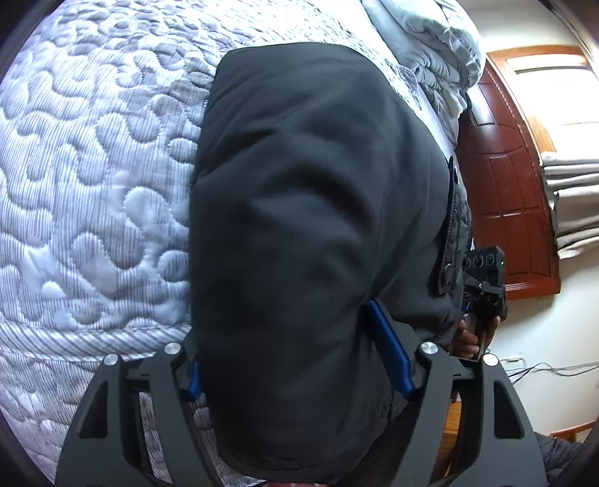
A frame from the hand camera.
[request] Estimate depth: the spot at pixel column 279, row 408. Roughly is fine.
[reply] 7cm
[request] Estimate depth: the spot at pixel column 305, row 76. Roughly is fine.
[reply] 8cm
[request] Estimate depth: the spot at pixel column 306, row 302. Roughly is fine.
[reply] 8cm
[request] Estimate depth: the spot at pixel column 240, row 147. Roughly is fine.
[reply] 8cm
